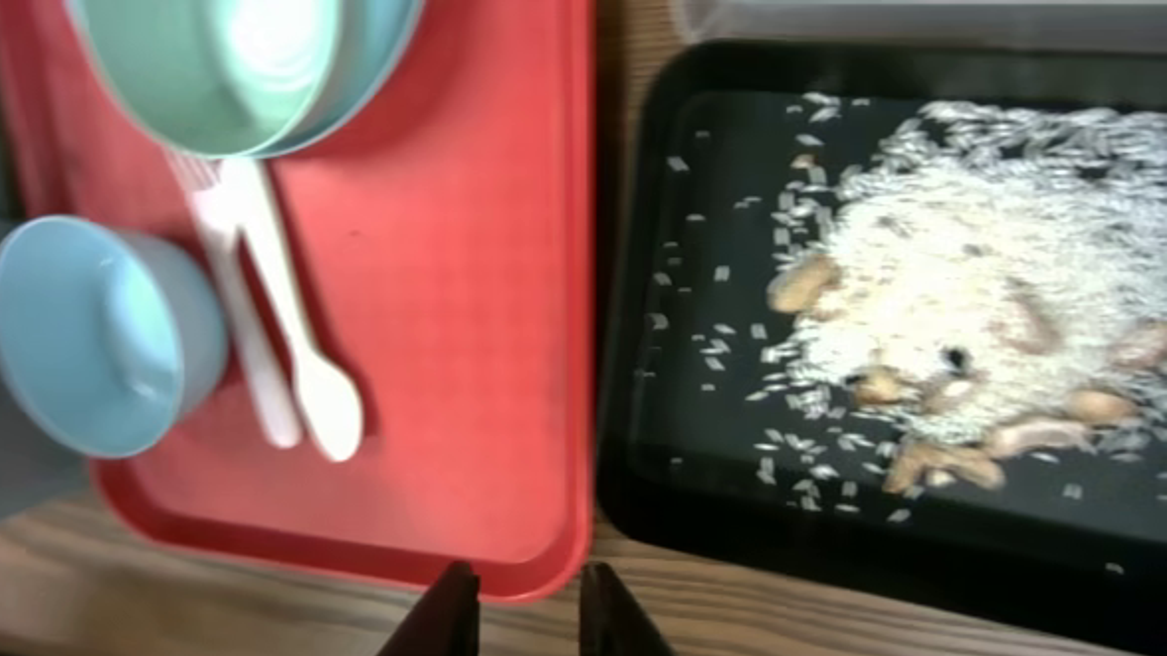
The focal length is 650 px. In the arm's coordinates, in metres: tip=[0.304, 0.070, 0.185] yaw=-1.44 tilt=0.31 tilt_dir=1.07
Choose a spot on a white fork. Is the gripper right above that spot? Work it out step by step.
White fork: at (197, 175)
Where the gripper would land: (638, 334)
Gap right in the image ≈ -0.217 m
Gap up in the image ≈ 0.065 m
Image right, in the arm's axes = (cos(yaw), sin(yaw)) = (cos(-1.44), sin(-1.44)) = (0.130, -0.991)
Image up, in the arm's axes = (-sin(yaw), cos(yaw)) = (0.991, 0.130)
Move = gap right · image right + gap up · image up = -0.217 · (0.130, -0.991) + 0.065 · (0.991, 0.130) = (0.036, 0.223) m
Target = tip + move = (0.304, 0.070) + (0.036, 0.223) = (0.340, 0.293) m
Distance to move = √(0.036² + 0.223²) = 0.226 m
Lined up (within 0.02 m)? 0.226 ≥ 0.02, so no
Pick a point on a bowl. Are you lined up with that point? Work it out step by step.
Bowl: at (104, 308)
Where the gripper would land: (638, 334)
Gap right in the image ≈ -0.295 m
Gap up in the image ≈ -0.007 m (as if seen from straight overhead; perspective puts the point's pixel above the landing spot)
Image right, in the arm's axes = (cos(yaw), sin(yaw)) = (cos(-1.44), sin(-1.44)) = (0.130, -0.991)
Image up, in the arm's axes = (-sin(yaw), cos(yaw)) = (0.991, 0.130)
Move = gap right · image right + gap up · image up = -0.295 · (0.130, -0.991) + (-0.007) · (0.991, 0.130) = (-0.045, 0.291) m
Target = tip + move = (0.304, 0.070) + (-0.045, 0.291) = (0.259, 0.361) m
Distance to move = √((-0.045)² + 0.291²) = 0.294 m
Lined up (within 0.02 m)? 0.294 ≥ 0.02, so no
